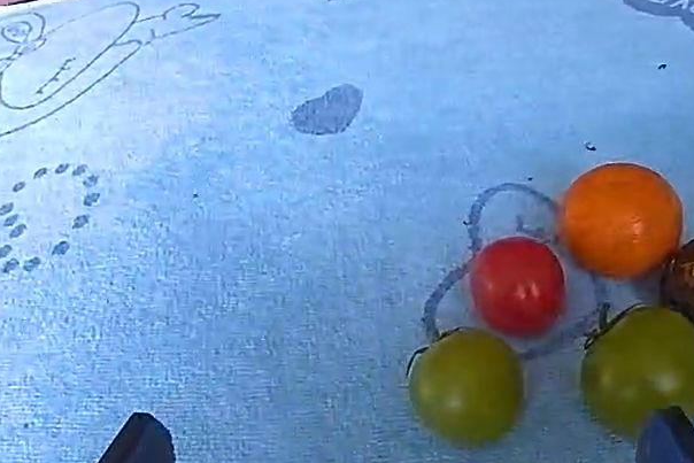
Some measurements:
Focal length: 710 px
Which side, left or right, should the arm veer to avoid clipping the blue cloth @ (207, 208)? -> Right.
If the camera turned away from the red tomato @ (517, 285) by mistake, from which edge of the view would the red tomato @ (517, 285) leave, left or right? -> Right.
